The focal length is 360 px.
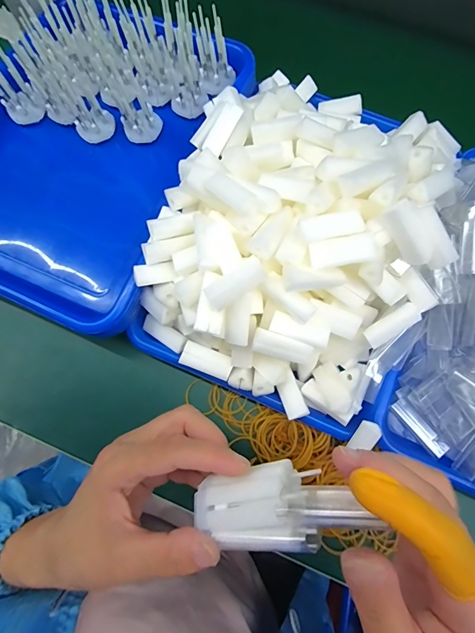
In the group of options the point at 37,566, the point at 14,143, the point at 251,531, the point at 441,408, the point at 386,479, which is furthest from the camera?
the point at 14,143

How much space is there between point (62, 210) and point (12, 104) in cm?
11.1

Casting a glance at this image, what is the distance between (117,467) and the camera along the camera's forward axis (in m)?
0.210

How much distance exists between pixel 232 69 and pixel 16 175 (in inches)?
10.16

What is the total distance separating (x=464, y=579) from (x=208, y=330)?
7.50 inches

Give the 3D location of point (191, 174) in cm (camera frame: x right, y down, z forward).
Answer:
(-3.5, -11.2, 27.7)

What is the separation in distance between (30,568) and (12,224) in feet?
1.091

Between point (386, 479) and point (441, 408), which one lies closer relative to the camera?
point (386, 479)

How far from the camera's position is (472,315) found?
0.284 metres

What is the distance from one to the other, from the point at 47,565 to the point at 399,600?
193 millimetres

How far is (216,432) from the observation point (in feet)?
0.755

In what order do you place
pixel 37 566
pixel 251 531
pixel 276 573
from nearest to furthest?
pixel 251 531, pixel 37 566, pixel 276 573

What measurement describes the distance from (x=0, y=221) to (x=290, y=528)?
1.352ft

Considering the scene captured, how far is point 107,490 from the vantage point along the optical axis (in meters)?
0.211

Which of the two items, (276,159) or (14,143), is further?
(14,143)

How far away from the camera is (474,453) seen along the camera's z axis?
288 millimetres

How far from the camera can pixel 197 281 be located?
0.894 feet

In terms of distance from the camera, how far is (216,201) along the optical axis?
0.285 meters

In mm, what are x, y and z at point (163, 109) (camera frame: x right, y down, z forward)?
(-79, -224, 379)

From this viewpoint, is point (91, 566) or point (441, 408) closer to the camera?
point (91, 566)

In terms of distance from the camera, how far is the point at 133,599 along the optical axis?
0.864 feet

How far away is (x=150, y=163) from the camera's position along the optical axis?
40.1 cm

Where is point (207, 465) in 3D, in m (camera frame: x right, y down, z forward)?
(-0.016, 0.081, 0.201)
